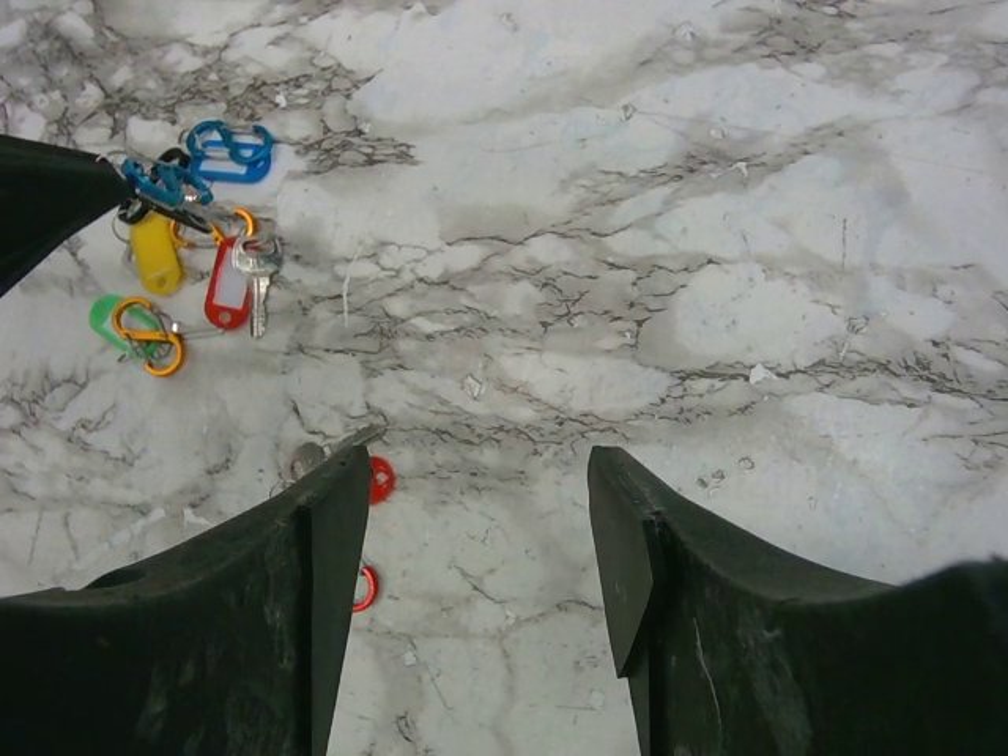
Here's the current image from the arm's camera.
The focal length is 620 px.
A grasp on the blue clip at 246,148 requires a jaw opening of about 2.9 centimetres.
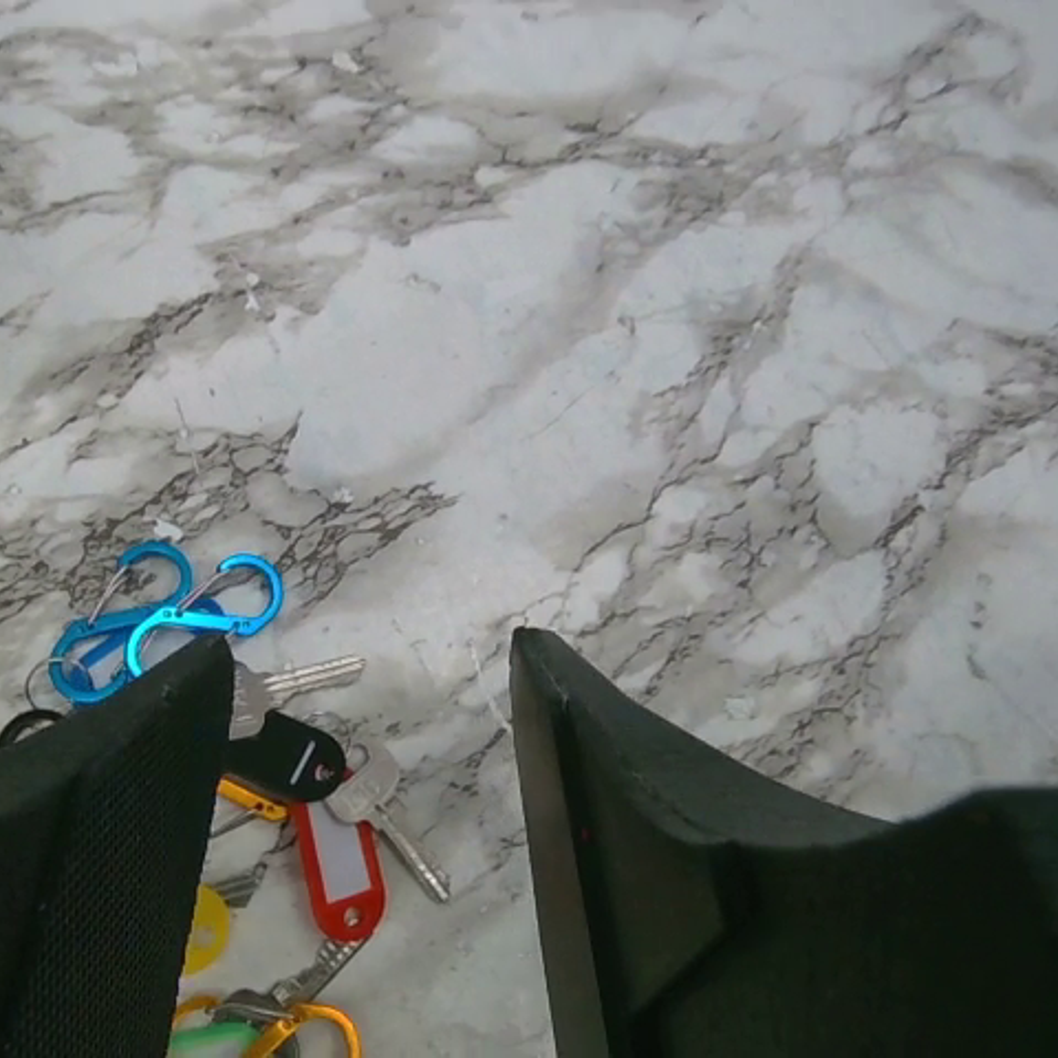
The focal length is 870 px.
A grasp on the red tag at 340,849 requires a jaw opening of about 2.1 centimetres.
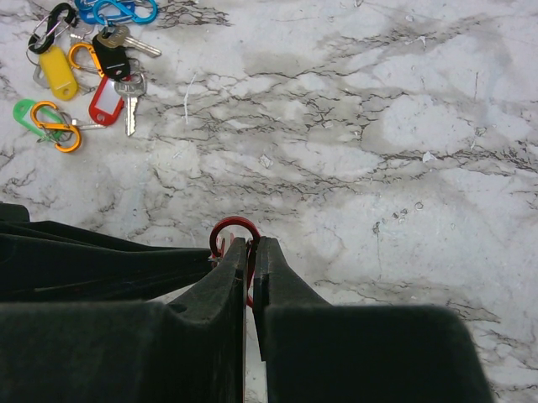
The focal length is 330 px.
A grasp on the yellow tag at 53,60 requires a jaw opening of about 2.2 centimetres.
